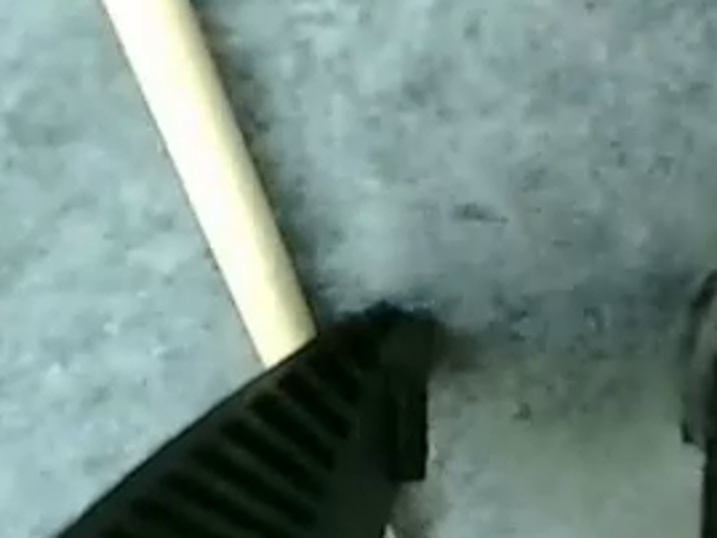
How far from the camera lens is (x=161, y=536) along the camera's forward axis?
3.76 inches

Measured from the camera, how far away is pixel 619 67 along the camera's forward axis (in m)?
0.098

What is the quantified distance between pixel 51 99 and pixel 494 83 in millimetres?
35

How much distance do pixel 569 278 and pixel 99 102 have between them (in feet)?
0.152

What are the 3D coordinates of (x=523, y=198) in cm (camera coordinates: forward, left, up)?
(10.7, -1.5, 0.6)

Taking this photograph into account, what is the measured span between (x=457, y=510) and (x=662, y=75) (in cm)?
5.9

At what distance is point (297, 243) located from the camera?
4.23 inches

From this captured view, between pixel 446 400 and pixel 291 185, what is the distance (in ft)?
0.108

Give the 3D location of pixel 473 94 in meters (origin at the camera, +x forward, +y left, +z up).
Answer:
(0.098, -0.009, 0.014)

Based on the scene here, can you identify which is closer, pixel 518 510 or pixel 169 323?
pixel 169 323

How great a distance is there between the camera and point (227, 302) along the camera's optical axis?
11.0 cm

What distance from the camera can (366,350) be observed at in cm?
11.2

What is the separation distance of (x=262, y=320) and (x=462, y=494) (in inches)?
1.47

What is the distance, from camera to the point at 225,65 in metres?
0.094

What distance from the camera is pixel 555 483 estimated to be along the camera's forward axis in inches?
5.32

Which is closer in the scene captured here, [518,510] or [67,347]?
[67,347]

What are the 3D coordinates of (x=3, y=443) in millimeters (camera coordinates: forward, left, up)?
(119, 33, -16)

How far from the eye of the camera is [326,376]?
0.110 m

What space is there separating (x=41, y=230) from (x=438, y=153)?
33 mm

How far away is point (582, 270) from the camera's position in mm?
113
